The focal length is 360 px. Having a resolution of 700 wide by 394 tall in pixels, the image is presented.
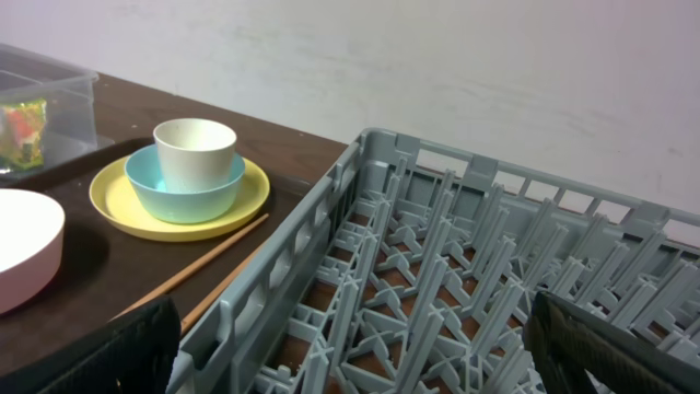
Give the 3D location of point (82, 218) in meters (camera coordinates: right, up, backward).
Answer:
(-0.264, -0.023, -0.351)

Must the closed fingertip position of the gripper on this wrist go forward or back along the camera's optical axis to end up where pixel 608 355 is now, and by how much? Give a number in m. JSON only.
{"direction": "back", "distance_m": 0.028}

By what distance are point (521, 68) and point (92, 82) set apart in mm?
556

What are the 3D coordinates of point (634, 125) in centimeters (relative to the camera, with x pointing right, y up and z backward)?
(39.9, 9.7, -48.6)

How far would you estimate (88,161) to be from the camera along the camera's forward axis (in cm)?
42.2

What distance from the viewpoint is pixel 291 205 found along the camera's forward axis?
0.437m

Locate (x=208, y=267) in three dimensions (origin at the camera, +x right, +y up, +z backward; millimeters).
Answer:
(-127, -66, -325)

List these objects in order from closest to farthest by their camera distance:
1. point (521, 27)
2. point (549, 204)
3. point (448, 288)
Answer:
1. point (448, 288)
2. point (549, 204)
3. point (521, 27)

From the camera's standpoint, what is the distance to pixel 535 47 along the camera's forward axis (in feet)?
1.593

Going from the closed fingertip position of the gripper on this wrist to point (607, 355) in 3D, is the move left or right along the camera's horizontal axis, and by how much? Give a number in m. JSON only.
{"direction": "right", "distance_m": 0.050}

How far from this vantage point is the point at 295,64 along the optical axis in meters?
0.603

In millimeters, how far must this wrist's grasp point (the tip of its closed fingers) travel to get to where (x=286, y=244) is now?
150

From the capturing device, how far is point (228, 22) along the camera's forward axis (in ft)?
1.997

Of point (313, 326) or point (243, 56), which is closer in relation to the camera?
point (313, 326)

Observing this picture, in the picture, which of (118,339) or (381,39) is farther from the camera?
(381,39)

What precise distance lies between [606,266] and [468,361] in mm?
192

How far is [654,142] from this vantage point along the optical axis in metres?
0.488

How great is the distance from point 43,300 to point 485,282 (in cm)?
35.8

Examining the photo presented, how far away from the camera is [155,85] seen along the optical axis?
712mm

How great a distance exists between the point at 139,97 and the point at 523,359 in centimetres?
72.2

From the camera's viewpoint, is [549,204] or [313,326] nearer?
[313,326]

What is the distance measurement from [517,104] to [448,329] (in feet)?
1.211

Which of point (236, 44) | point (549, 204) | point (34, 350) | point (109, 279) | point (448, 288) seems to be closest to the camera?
point (34, 350)

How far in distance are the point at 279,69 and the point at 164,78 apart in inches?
10.09

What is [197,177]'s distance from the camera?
343 millimetres

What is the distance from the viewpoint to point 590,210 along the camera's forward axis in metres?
0.402

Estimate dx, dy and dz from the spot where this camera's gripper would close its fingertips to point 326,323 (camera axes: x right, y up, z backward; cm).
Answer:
(-1.6, -6.7, -18.7)
